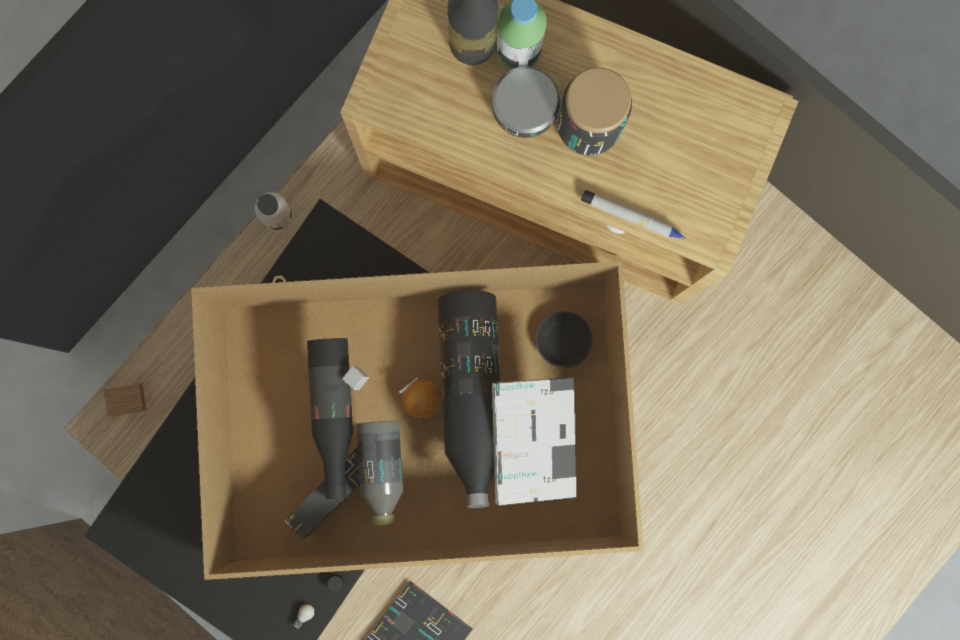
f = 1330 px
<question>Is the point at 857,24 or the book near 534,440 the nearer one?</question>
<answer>The book near 534,440.</answer>
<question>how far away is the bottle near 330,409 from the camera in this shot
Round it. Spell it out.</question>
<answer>One hundred ninety-two centimetres.</answer>
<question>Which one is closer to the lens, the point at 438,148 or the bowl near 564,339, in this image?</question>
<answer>The point at 438,148.</answer>
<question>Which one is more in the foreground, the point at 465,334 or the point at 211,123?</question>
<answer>The point at 465,334.</answer>
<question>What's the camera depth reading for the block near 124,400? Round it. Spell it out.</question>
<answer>Two hundred three centimetres.</answer>
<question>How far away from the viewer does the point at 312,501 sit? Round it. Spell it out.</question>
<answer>One hundred ninety-five centimetres.</answer>
